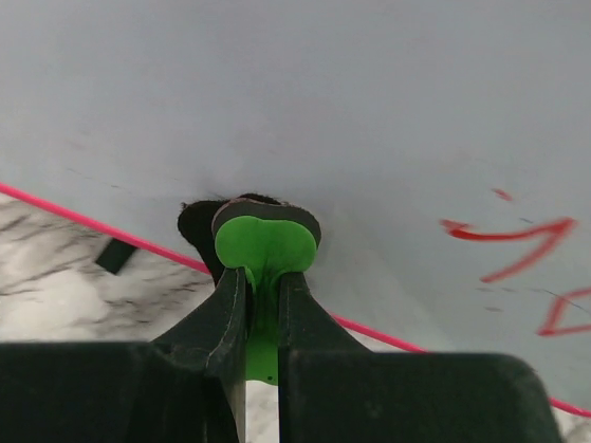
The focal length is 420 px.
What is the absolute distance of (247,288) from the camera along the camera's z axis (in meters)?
0.129

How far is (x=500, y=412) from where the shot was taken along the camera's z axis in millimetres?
31

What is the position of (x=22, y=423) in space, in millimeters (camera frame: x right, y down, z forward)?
(-20, 15, 30)

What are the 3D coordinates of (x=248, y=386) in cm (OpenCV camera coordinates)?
(-2.6, 9.1, 22.6)

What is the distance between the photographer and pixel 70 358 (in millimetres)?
33

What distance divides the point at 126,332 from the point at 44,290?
4.2 centimetres

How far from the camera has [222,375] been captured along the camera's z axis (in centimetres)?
7.6

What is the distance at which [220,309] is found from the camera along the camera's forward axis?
0.103 metres

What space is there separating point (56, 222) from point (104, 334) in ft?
0.192

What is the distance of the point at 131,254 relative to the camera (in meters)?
0.206

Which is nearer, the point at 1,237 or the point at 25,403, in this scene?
the point at 25,403

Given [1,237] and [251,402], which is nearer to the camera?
[1,237]

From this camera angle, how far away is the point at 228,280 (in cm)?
12.8

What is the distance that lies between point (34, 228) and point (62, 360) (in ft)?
0.619

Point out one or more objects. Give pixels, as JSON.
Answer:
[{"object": "board", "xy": [284, 78]}, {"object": "green-handled eraser", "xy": [264, 245]}]

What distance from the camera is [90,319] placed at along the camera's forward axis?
196mm

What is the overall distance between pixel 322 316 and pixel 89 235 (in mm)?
149

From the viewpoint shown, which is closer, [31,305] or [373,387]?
[373,387]
